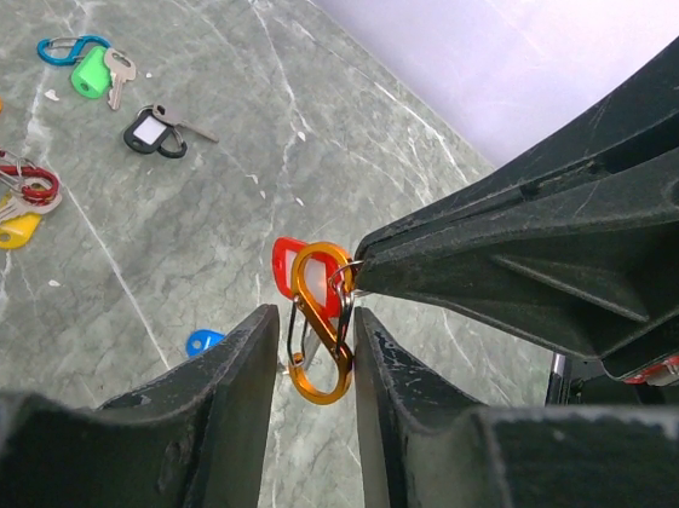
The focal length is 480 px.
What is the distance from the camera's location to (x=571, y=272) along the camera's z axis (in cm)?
12.8

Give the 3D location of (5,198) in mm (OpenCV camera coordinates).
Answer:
(-192, -32, 268)

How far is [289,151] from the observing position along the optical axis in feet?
1.344

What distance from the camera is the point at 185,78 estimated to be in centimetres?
38.9

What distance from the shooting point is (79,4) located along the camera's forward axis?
0.370 meters

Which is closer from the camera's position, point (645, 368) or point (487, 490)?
point (487, 490)

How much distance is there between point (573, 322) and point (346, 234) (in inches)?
10.26

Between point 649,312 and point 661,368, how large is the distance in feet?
0.068

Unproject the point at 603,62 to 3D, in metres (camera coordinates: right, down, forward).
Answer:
(0.286, -0.208, 0.515)

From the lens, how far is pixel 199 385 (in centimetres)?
8.4

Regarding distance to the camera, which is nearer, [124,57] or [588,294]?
[588,294]

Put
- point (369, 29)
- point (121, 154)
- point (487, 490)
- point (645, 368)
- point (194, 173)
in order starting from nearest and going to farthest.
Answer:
point (487, 490) → point (645, 368) → point (121, 154) → point (194, 173) → point (369, 29)

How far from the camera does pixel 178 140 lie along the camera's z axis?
0.349m

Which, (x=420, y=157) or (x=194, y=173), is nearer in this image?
(x=194, y=173)

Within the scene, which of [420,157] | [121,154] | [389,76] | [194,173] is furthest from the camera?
[389,76]

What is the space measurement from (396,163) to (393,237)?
0.361 meters

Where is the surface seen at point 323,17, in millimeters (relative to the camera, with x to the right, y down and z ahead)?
(-18, -274, 551)

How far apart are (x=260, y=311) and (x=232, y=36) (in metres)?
0.389

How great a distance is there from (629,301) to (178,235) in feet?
0.871

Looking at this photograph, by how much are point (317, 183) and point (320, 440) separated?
211 mm

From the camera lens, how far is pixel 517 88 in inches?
22.42

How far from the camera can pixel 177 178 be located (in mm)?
337

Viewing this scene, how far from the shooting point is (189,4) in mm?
439
